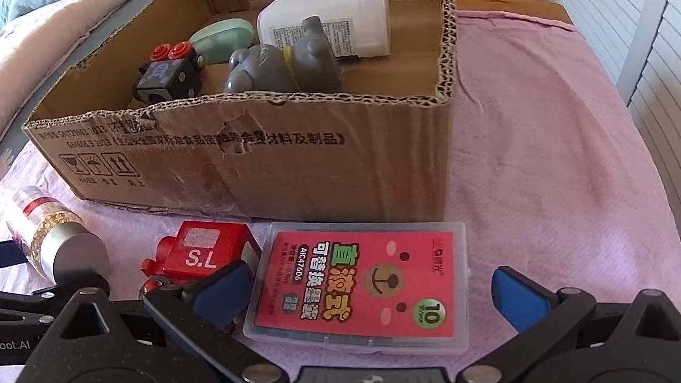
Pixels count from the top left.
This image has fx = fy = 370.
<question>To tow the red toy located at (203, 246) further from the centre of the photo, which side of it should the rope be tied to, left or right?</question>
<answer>left</answer>
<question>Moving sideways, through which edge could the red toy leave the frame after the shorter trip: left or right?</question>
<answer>left</answer>
